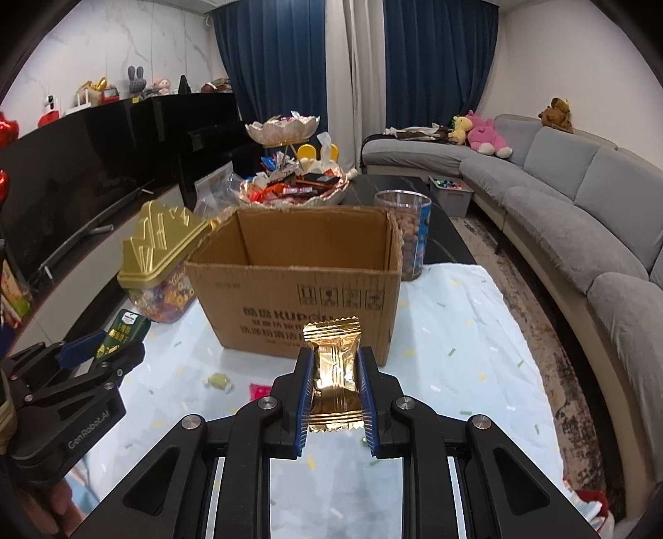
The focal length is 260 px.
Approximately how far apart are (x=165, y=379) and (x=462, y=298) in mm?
489

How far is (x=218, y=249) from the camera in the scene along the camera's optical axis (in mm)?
321

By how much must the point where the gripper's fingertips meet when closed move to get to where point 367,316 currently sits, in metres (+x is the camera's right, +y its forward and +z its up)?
(0.030, 0.122, 0.006)

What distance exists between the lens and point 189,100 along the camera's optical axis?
4.738ft

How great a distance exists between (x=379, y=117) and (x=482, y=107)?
3.930 ft

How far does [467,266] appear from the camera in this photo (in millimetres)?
476

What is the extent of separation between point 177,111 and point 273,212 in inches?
77.22

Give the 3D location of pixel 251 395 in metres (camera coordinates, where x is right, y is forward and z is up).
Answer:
(-0.100, 0.273, -0.131)

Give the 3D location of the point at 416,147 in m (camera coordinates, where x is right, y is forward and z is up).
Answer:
(0.611, 1.667, 1.045)

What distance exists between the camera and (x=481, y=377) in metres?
0.282

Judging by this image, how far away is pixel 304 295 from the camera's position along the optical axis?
24.6 centimetres

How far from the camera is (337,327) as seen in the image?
0.427 feet

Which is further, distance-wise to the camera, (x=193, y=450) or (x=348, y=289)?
(x=348, y=289)

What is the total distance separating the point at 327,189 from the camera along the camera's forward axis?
0.544m

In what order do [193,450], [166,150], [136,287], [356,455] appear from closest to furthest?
[193,450], [356,455], [136,287], [166,150]

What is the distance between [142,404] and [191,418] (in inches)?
13.04

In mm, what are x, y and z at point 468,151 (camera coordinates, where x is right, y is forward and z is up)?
(1083, 1678, 1093)

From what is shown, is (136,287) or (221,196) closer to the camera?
(136,287)

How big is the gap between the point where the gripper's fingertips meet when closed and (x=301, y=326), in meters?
0.154

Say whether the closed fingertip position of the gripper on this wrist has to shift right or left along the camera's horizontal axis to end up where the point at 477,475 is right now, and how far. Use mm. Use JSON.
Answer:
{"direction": "right", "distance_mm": 35}

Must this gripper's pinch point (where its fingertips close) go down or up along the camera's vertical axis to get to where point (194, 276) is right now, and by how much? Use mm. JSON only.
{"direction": "up", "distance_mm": 46}

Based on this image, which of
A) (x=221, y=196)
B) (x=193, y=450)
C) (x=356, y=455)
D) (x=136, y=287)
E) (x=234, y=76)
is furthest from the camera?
(x=234, y=76)

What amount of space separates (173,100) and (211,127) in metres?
0.435

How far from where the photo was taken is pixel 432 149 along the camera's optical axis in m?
1.640

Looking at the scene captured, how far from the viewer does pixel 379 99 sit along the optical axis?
6.787ft

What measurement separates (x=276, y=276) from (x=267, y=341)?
0.373ft

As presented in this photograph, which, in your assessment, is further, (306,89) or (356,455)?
(306,89)
